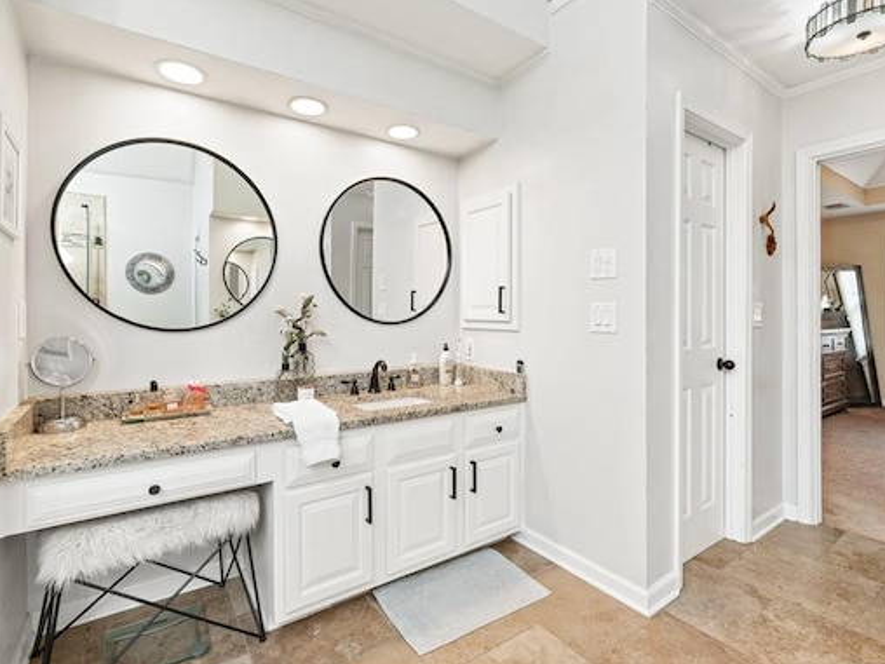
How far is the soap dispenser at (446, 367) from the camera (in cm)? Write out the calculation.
Edges: (446, 343), (446, 385)
Actual size ≈ 24.6 cm
Size in pixels = 385 - 343 = 42 px
Focal length ≈ 470 px
Depth = focal length × actual size / size in pixels = 470 × 24.6 / 42 = 275.3 cm
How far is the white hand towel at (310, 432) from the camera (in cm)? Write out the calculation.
Edges: (308, 398), (308, 467)
Actual size ≈ 26.4 cm
Size in pixels = 467 - 398 = 69 px
Depth = focal length × actual size / size in pixels = 470 × 26.4 / 69 = 179.8 cm
